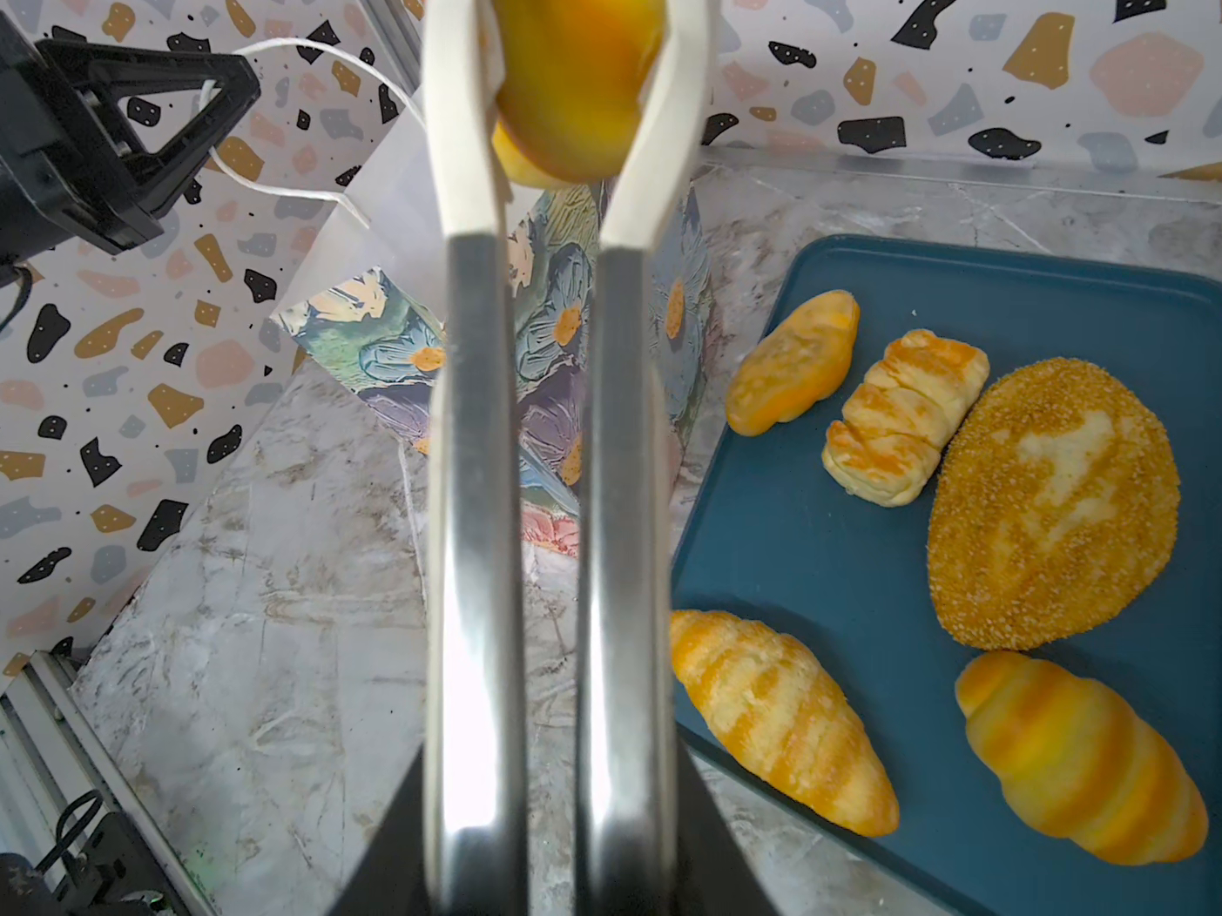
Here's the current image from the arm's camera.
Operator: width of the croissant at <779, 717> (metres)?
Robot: About 0.066 m across.
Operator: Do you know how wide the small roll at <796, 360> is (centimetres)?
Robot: roughly 5.7 cm
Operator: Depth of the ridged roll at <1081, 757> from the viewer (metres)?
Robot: 0.254 m.
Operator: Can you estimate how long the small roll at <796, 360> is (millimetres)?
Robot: Roughly 124 mm.
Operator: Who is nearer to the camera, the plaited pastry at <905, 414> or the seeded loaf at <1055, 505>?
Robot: The seeded loaf is nearer.
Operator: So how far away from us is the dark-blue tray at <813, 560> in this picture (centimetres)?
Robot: It's 37.3 cm away.
